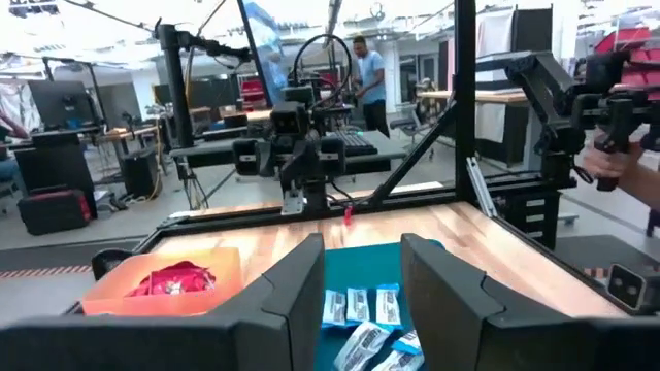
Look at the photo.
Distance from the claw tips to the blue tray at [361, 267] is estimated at 393 millimeters.
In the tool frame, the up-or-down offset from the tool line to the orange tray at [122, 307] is 226 millimeters down.
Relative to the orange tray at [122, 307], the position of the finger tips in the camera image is higher.
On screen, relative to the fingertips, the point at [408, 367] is lower.
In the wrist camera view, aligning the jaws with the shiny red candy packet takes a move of 224 millimeters left and 222 millimeters down.
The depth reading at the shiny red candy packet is 468 millimeters.
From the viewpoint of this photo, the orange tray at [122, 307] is 414 millimeters away.
